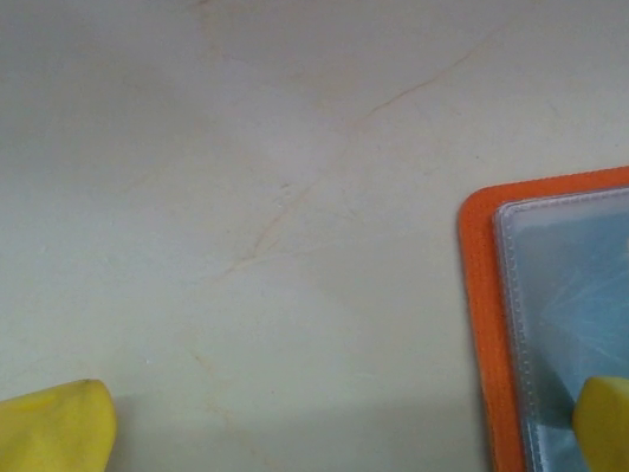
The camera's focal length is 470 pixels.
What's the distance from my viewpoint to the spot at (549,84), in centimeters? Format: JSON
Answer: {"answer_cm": 9.9}
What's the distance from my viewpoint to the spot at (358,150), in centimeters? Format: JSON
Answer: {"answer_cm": 10.2}
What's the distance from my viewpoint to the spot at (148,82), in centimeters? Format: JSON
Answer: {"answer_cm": 10.6}
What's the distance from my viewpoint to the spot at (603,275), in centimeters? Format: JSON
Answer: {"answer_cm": 9.6}
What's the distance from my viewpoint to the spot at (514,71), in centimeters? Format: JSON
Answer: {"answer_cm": 10.0}
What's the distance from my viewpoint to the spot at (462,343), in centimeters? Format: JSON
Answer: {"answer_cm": 10.1}
